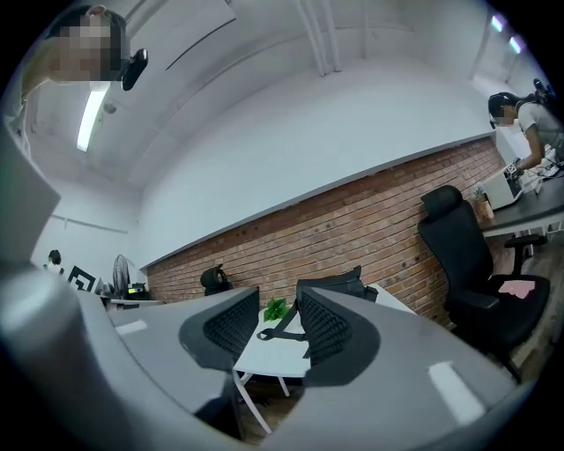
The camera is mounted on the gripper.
Estimate how far from the lens the bag seen at column 330, row 286 is. Use a full sentence.
Measured from the camera, the bag seen at column 330, row 286 is 490 mm away.
Looking at this photo, what's the depth of the point at column 246, row 206? Use a full sentence.
The camera sees the point at column 246, row 206 at a depth of 991 mm.
Next, the distance between the point at column 377, row 246 and the bag seen at column 330, row 286. Use a full sentence.
Between the point at column 377, row 246 and the bag seen at column 330, row 286, the distance is 525 mm.
In this picture, how far from the camera is the point at column 377, row 246? Use a full sentence.
Looking through the camera, the point at column 377, row 246 is about 767 mm away.
